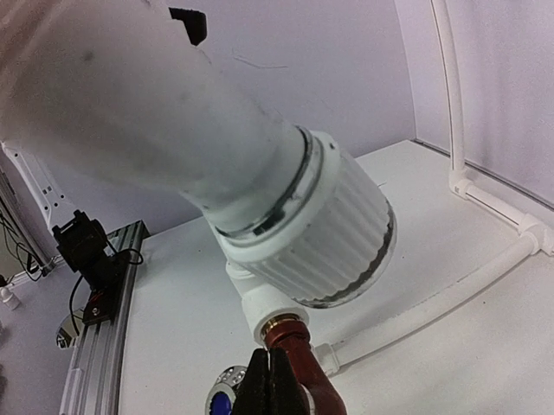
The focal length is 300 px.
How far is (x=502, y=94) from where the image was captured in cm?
41.0

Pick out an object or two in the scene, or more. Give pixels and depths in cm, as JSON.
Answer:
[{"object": "brown tap", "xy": [303, 367], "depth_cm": 14.2}, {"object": "lowest joint", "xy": [273, 312], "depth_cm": 17.4}]

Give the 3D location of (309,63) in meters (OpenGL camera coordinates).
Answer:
(0.086, 0.320, -0.605)

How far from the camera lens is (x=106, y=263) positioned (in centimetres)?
48.6

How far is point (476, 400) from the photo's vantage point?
0.636 feet

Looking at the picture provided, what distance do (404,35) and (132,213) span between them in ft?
2.62

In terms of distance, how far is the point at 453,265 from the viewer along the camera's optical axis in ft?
1.14

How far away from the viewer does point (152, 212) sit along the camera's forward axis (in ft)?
2.20

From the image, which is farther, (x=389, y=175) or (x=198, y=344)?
(x=389, y=175)

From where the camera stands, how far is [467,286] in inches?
11.53

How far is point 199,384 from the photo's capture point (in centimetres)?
30.6

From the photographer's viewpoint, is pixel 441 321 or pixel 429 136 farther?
pixel 429 136

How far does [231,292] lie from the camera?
43.3 centimetres

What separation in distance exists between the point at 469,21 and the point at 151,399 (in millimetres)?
798

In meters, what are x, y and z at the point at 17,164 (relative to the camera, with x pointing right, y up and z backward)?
(-0.423, 0.073, -0.371)

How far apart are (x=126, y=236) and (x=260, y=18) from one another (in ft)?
1.87

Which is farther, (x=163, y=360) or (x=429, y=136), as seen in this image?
(x=429, y=136)

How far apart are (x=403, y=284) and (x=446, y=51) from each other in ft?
1.06
